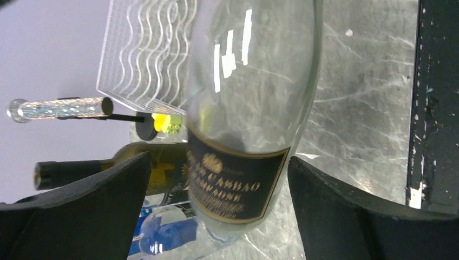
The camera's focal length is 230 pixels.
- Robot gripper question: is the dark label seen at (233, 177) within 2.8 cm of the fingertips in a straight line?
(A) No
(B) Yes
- B
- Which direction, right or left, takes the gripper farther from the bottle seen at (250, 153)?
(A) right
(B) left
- B
